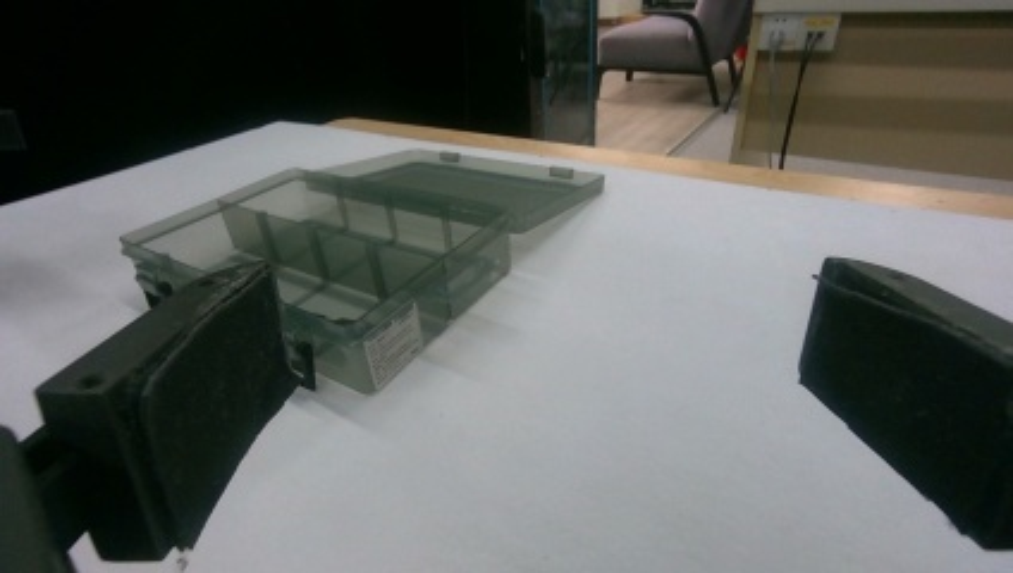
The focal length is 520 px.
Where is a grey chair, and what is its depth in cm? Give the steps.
Pixel: (682, 29)
Endpoints: (613, 28), (733, 53)
Size in the image = √((733 − 613)² + (53 − 28)²) = 123 px
Physical size ≈ 69.4 cm
Distance = focal length × physical size / size in the image = 520 × 69.4 / 123 = 293.4 cm
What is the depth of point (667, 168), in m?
0.503
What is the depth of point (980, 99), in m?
1.142
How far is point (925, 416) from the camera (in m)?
0.067
